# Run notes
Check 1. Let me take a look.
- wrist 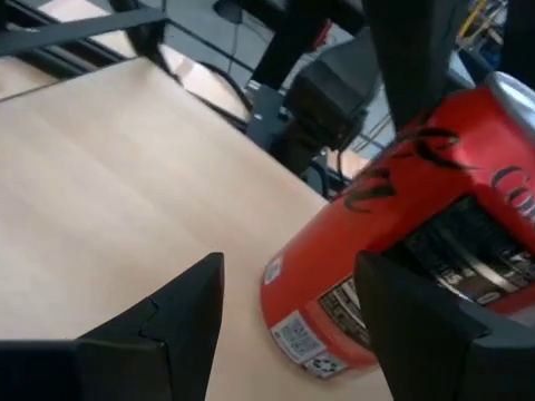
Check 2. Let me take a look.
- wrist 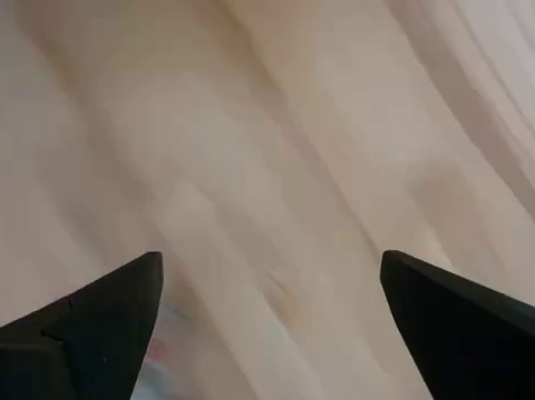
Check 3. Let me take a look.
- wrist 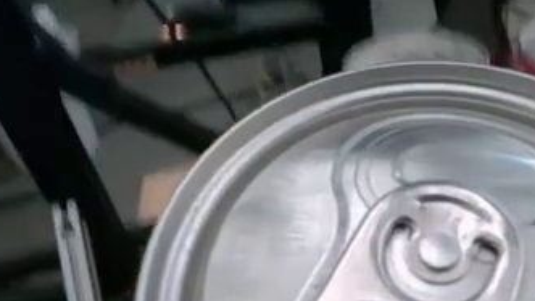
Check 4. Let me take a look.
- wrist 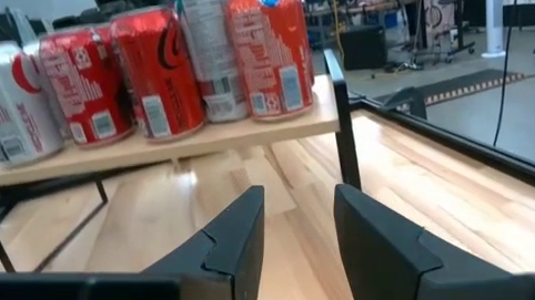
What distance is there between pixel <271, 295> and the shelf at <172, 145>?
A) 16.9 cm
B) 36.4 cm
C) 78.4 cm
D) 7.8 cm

A

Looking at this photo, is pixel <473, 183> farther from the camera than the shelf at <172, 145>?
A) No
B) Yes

B

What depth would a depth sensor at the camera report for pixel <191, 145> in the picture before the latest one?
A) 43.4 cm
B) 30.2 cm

A

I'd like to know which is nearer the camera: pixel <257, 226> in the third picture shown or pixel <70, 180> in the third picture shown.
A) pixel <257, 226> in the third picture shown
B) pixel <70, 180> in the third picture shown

A

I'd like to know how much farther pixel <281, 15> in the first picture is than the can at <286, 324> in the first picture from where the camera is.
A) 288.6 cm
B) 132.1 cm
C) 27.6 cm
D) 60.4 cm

D

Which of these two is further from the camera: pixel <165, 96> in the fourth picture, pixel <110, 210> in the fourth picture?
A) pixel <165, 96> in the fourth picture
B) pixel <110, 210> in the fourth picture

B

